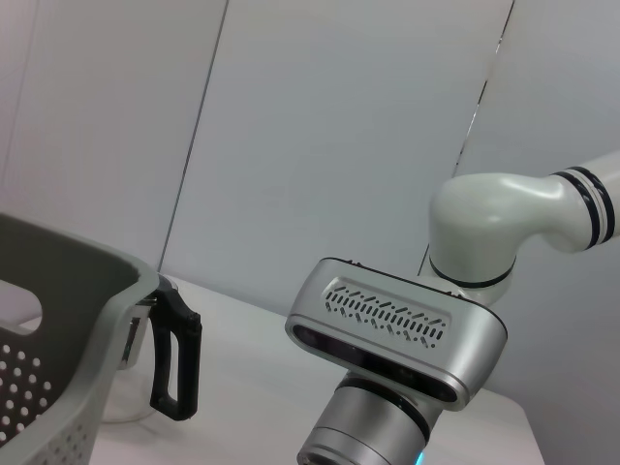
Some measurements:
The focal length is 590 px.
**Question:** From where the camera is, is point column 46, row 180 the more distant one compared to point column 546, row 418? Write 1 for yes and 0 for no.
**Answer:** 0

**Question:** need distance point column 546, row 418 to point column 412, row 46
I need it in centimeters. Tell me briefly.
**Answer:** About 57.8cm apart.

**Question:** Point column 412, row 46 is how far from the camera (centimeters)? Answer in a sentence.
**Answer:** I'd say 83.4cm.

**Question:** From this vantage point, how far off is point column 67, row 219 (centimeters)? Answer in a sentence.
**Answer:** It's about 66.6cm away.

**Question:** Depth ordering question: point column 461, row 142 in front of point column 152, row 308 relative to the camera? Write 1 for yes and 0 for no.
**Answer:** 0

